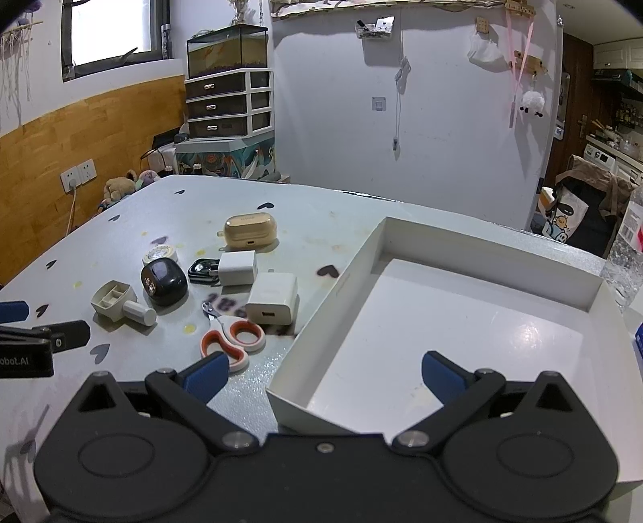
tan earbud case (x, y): [250, 229]
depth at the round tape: 357 mm
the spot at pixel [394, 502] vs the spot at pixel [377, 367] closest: the spot at pixel [394, 502]
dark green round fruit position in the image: dark green round fruit not found
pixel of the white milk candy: no white milk candy visible
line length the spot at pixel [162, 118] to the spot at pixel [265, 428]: 1477 mm
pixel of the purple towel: not in the image
